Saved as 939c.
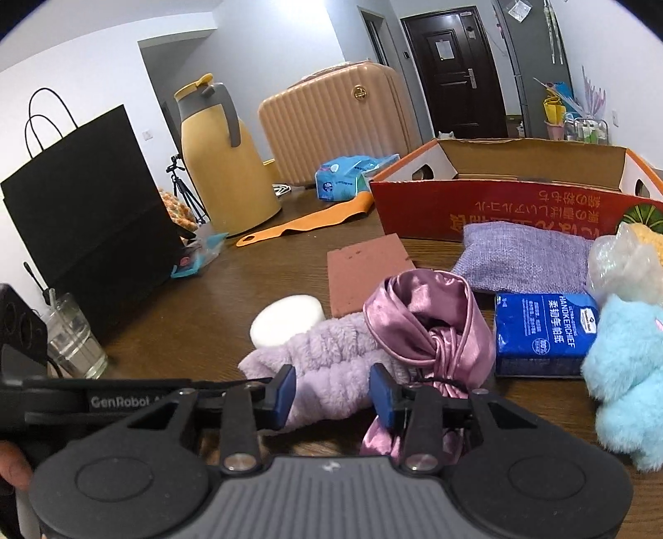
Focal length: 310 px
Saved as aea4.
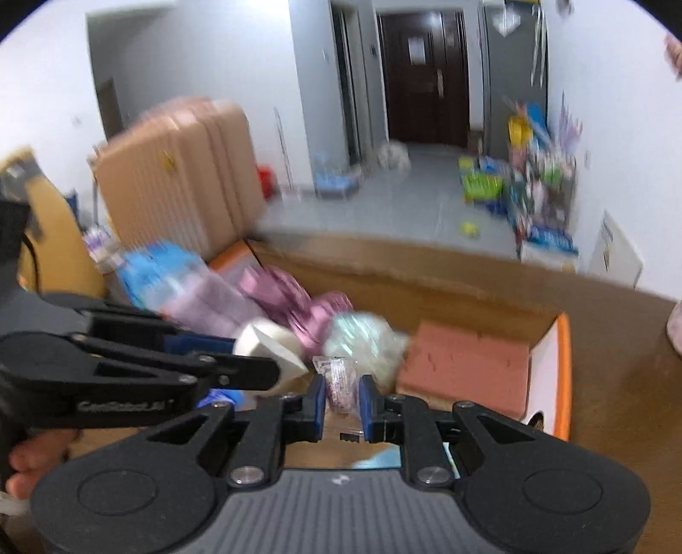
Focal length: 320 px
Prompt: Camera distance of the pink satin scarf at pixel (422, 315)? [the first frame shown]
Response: 5.7 inches

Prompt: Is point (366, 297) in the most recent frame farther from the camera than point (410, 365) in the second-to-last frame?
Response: yes

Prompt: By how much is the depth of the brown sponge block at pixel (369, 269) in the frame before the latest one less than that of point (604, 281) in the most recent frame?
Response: 3.4 inches

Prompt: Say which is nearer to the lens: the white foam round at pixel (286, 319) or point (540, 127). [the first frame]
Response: the white foam round at pixel (286, 319)

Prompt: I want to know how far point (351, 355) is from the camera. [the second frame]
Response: 9.4 inches

